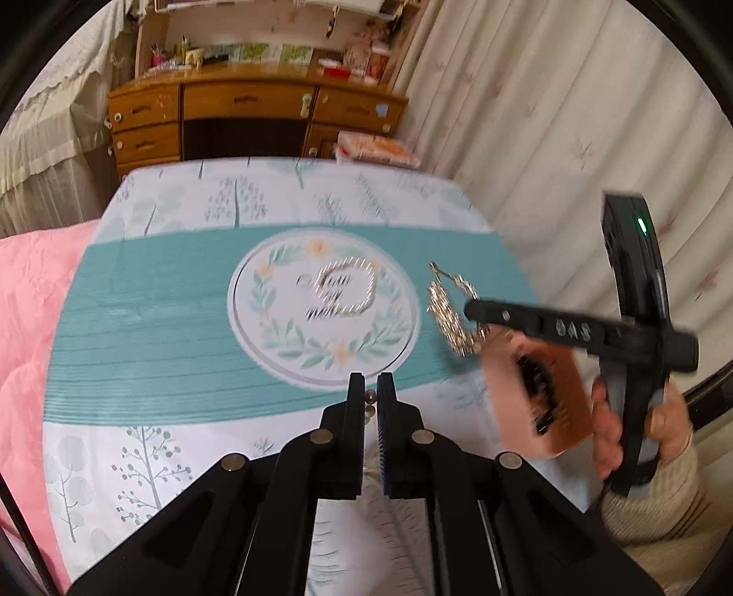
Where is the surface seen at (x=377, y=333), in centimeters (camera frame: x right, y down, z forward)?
(1.2, 2.3, 28.1)

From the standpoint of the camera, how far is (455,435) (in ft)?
0.78

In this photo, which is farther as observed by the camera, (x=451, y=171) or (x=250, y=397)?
(x=451, y=171)

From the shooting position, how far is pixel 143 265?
24.2 centimetres

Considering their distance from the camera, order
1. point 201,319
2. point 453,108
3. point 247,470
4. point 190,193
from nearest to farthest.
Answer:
1. point 247,470
2. point 201,319
3. point 190,193
4. point 453,108

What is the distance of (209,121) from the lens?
73.9 centimetres

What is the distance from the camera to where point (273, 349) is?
0.788ft

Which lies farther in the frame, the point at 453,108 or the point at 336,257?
the point at 453,108

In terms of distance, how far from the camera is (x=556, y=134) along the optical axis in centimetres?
35.7

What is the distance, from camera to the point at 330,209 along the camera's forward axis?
37.9 cm

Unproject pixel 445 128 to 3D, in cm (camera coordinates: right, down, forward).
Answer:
(26.8, -60.7, 76.7)

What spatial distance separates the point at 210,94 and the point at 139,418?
103.7 cm

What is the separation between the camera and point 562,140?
0.35 metres

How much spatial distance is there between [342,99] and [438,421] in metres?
1.05

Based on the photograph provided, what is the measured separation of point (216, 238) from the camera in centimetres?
29.3

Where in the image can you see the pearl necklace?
(370, 397)

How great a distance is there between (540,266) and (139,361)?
0.69 m

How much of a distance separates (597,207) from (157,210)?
0.72 meters
